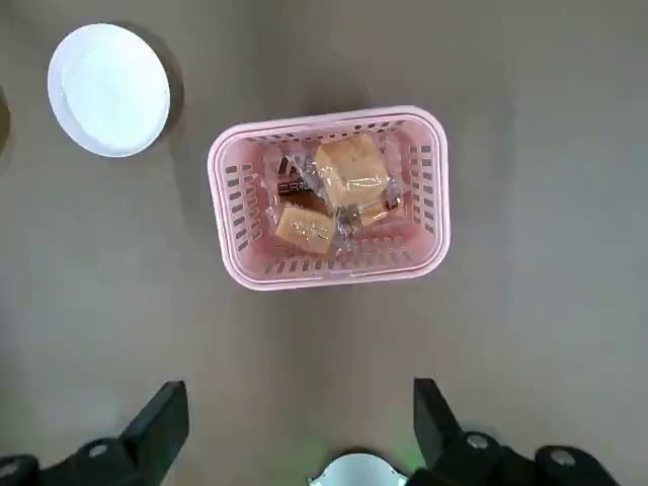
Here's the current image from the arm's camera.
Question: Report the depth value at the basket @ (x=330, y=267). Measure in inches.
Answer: Around 20.1 inches.

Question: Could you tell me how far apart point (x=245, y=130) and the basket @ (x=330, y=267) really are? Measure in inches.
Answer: Around 7.8 inches.

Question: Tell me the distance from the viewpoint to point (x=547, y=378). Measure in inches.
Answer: Around 25.9 inches.

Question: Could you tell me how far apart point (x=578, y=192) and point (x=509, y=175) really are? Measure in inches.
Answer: Around 4.2 inches.

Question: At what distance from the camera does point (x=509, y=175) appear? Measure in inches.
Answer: Around 23.0 inches.

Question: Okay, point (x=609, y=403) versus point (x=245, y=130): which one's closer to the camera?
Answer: Point (x=245, y=130).

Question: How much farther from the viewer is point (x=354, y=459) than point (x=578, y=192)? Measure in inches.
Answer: Around 4.2 inches.

